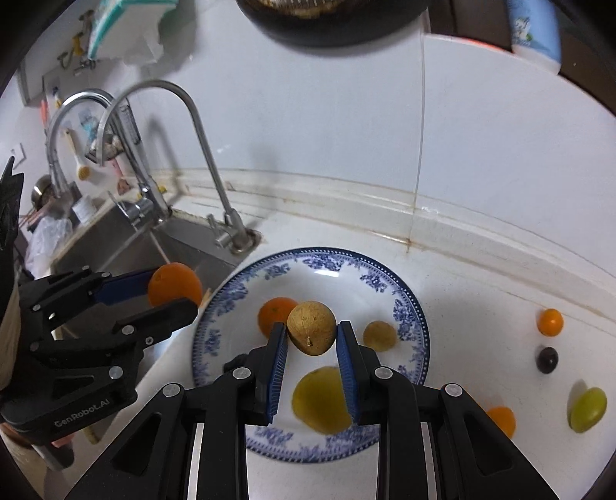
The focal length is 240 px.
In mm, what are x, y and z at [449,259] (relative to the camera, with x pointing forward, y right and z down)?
(255, 167, -6)

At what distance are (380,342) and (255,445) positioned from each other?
0.129 metres

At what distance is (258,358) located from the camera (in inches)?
3.45

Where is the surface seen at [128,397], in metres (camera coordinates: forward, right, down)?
(0.063, -0.075, 0.054)

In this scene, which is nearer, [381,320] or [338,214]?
[381,320]

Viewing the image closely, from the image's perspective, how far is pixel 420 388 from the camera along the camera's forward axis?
7.1cm

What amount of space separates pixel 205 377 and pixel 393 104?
1.033 ft

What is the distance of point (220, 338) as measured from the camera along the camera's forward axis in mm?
211

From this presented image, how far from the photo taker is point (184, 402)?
0.061 m

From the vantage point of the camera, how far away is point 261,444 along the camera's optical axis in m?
0.137

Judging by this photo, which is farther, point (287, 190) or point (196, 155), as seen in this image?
point (196, 155)

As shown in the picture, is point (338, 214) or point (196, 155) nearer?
point (338, 214)

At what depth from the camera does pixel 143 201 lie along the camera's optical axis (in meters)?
0.395

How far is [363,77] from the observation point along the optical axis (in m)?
0.180

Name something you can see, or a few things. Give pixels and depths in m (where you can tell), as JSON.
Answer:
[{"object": "white bench", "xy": [481, 292], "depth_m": 0.216}, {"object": "sponge", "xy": [127, 27]}]

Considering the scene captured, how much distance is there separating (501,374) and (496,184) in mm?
190

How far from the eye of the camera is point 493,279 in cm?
22.4

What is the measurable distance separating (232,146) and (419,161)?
0.283m
